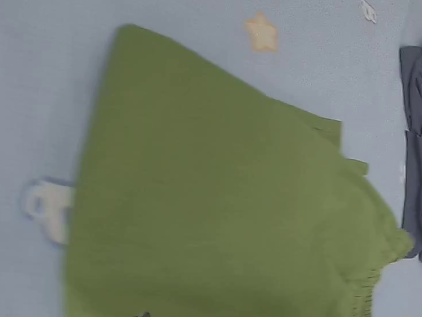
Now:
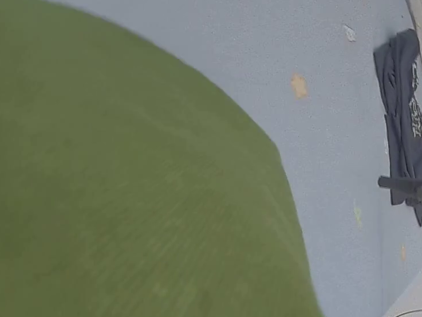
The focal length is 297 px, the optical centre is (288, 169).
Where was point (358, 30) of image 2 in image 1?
[381, 14]
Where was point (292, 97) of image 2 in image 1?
[242, 44]
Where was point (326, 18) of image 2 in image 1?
out of view
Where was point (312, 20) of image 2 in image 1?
out of view
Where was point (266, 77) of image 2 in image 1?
out of view
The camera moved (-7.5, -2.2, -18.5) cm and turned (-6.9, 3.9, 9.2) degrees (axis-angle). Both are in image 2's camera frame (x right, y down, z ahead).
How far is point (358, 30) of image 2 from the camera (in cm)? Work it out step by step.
Match in image 1: (381, 14)
Lens distortion: too large to triangulate
Depth by eye ≈ 59.6 cm
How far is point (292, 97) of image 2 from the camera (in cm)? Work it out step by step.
Match in image 1: (242, 44)
Lens distortion: too large to triangulate
Depth by eye ≈ 39.8 cm
